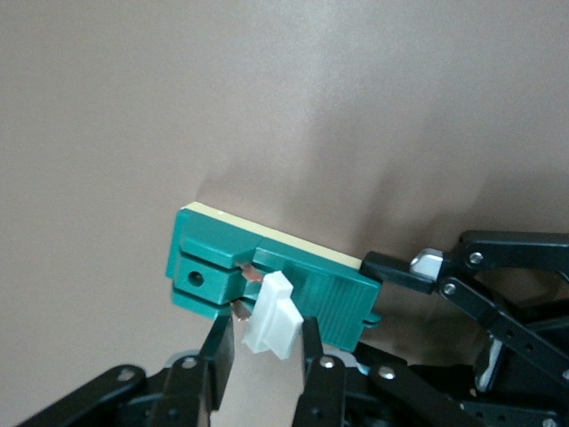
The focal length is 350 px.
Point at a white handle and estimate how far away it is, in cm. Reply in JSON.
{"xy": [269, 314], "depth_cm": 16.1}
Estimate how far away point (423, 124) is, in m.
0.175
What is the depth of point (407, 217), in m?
0.188
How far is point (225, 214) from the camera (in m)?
0.207
